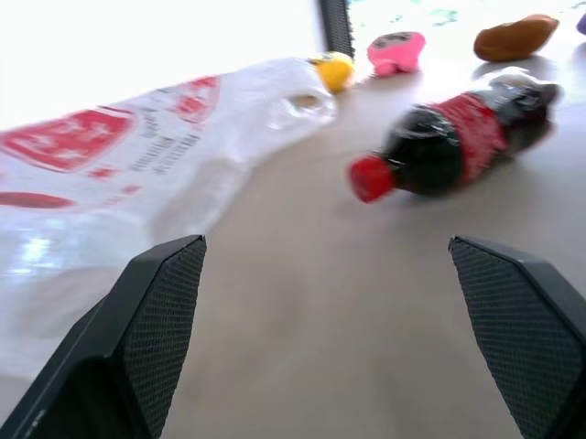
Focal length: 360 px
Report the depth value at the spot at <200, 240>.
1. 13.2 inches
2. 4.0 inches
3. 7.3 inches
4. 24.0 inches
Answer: 2.
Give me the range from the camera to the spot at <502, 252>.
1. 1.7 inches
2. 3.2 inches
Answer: 2.
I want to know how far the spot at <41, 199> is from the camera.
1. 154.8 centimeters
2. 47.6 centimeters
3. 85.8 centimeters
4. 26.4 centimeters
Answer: 4.
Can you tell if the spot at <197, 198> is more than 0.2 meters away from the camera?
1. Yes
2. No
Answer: 1.
